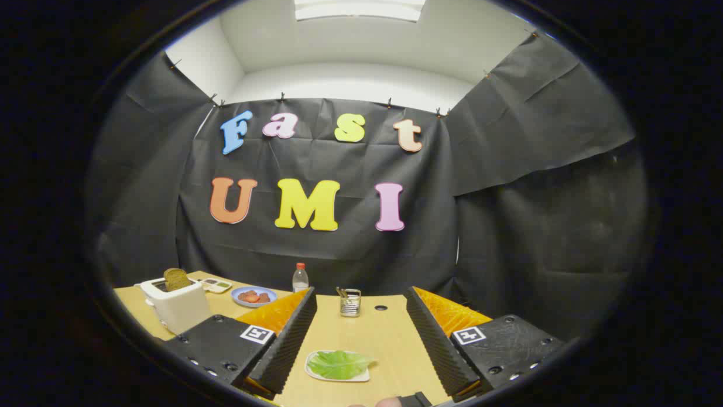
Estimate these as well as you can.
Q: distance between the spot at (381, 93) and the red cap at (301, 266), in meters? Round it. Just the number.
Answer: 1.60
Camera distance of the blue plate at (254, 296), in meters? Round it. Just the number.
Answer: 0.60
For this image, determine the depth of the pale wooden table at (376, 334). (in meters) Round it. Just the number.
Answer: 0.46
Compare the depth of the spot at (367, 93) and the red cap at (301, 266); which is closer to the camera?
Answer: red cap at (301, 266)
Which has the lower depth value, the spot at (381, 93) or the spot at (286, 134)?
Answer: spot at (286, 134)
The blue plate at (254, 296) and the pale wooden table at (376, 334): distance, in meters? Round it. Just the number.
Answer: 0.52
